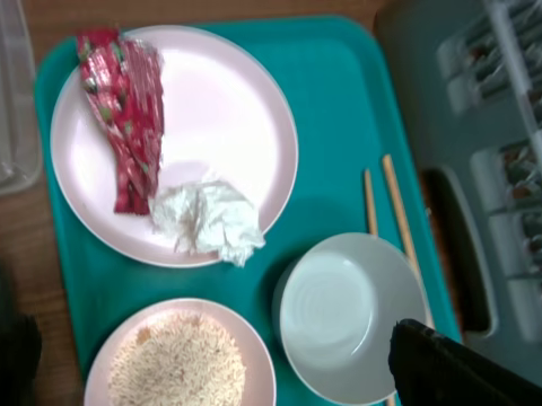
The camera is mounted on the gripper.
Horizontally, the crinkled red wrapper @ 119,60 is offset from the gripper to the left.
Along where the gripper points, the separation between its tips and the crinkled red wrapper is 0.21 m.
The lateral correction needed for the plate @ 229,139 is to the right.
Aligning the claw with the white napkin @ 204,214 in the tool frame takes 0.01 m left and 0.05 m down.
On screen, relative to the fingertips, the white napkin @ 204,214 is higher.
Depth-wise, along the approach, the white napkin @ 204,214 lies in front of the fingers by 0.15 m.
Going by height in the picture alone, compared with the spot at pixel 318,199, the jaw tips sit lower.
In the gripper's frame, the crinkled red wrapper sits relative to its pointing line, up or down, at 0.05 m up.
